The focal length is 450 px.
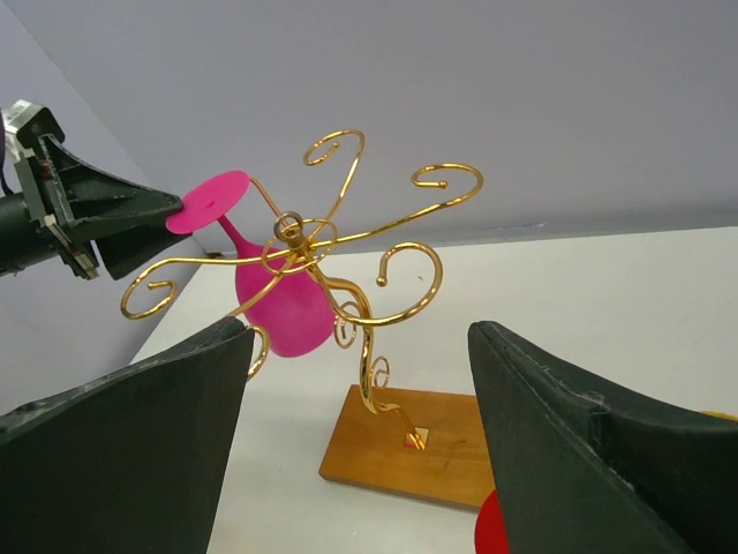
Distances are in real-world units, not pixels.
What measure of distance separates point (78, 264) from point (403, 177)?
19.32 inches

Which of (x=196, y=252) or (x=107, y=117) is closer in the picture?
(x=107, y=117)

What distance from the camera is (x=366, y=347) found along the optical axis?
1.307ft

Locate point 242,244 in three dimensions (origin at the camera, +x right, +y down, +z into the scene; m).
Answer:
(-0.109, -0.026, 0.401)

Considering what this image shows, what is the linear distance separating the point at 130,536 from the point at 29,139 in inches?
16.15

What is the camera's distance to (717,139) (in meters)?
0.54

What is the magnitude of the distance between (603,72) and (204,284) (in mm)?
785

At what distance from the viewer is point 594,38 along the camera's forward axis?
505mm

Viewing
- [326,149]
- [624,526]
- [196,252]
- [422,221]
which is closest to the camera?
[624,526]

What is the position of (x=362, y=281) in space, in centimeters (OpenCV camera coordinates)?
(-0.6, 1.3, 76.9)

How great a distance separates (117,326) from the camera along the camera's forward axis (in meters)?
0.84

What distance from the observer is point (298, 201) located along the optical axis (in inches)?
32.74

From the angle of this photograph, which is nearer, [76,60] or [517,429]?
[517,429]

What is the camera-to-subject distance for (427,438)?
0.50 m

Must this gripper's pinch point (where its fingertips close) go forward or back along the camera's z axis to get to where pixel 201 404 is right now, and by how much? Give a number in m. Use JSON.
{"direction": "back", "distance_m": 0.043}

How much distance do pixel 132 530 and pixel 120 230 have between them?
31.6 centimetres

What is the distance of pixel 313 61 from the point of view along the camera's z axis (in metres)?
0.62

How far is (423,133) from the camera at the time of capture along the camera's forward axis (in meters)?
0.66

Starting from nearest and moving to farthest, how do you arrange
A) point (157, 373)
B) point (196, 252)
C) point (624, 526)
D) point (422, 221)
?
1. point (624, 526)
2. point (157, 373)
3. point (422, 221)
4. point (196, 252)

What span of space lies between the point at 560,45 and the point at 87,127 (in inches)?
30.45

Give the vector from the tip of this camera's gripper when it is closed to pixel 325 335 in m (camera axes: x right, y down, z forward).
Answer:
(-0.037, 0.041, 0.291)

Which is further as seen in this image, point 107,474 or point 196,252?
point 196,252

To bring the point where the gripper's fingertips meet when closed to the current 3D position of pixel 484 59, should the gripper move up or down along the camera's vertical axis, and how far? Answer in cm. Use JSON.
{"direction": "up", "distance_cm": 28.3}

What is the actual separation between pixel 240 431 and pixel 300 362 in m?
0.13

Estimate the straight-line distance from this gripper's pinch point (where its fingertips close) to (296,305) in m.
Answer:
0.27

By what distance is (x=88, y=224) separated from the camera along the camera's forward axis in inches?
12.97

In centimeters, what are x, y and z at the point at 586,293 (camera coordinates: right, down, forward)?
(28.7, 2.6, 58.7)
